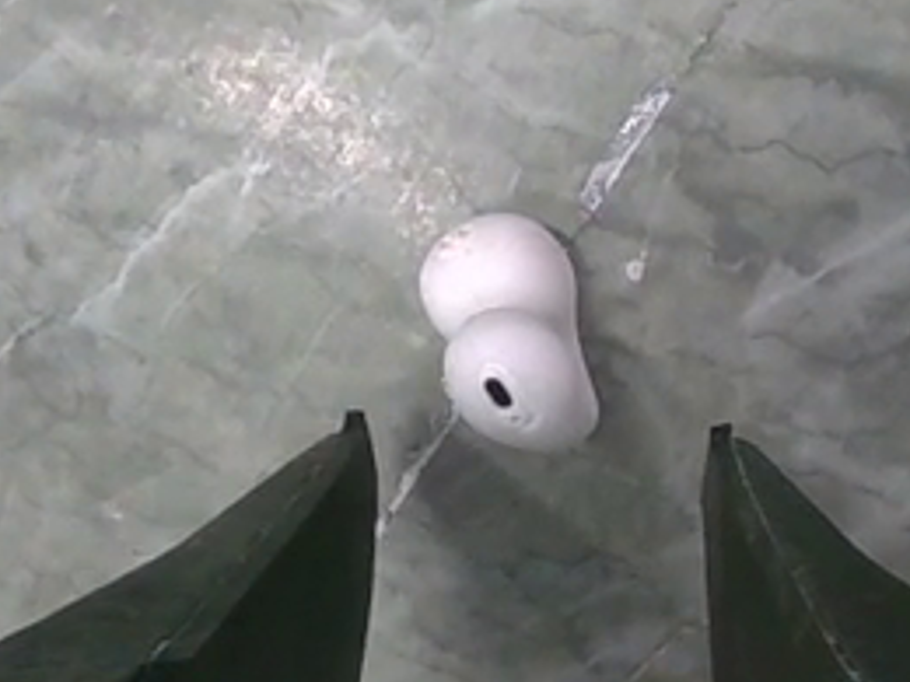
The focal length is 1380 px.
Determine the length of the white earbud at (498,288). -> Maybe 1.0 inches.
